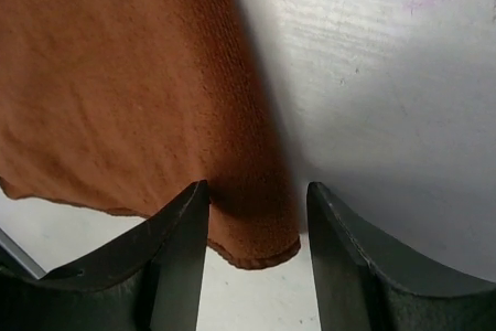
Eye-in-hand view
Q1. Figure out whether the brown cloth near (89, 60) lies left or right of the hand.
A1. left

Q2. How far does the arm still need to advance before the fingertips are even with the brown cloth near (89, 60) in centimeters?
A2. 6.7

